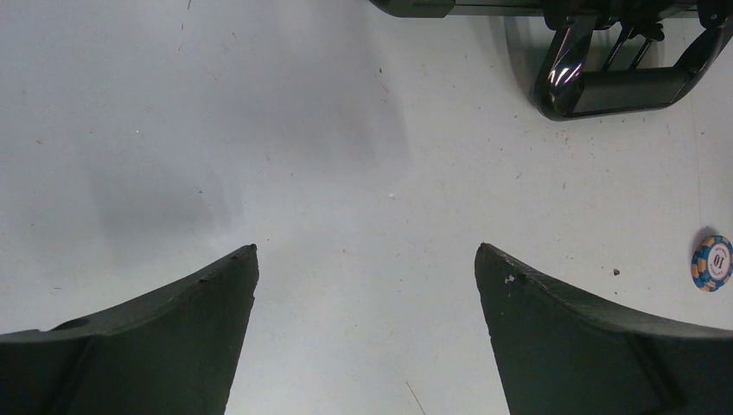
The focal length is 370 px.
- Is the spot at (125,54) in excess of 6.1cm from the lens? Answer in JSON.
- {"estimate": true}
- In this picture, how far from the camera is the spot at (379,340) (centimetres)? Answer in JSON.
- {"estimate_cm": 19.1}
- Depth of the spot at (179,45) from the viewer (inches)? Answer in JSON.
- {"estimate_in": 6.1}
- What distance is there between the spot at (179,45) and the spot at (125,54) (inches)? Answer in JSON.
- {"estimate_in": 0.8}
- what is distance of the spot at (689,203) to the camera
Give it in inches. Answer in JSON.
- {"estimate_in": 10.9}
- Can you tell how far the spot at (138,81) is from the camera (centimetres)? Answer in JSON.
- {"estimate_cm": 15.0}
